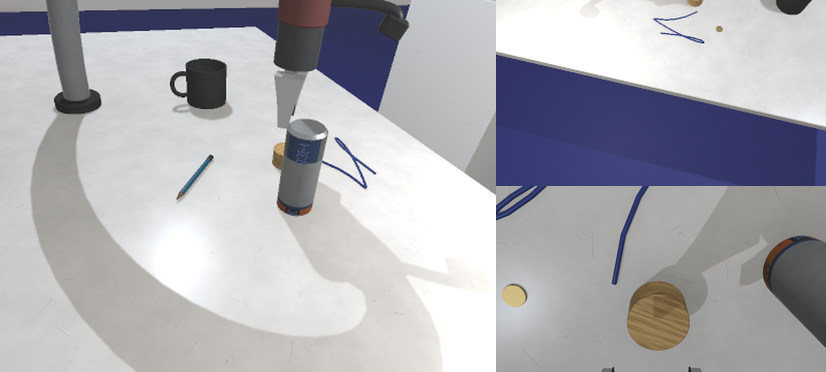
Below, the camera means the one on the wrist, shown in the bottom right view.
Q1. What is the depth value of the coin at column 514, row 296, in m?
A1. Approximately 0.241 m.

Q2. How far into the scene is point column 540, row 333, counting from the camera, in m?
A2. Approximately 0.257 m.

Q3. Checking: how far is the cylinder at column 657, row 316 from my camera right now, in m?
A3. Approximately 0.221 m.

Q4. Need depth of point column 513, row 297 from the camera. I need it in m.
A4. Approximately 0.242 m.

